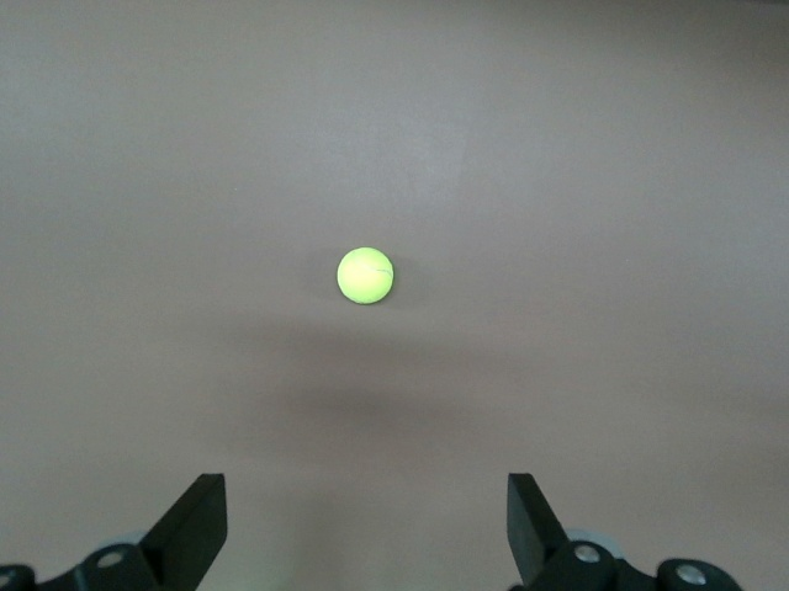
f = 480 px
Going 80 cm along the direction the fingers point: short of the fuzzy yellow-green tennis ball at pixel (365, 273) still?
No.

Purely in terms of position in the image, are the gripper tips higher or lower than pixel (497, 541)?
Higher.

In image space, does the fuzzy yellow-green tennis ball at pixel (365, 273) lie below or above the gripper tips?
Above.

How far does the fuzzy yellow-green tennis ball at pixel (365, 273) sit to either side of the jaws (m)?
0.028 m to the left.

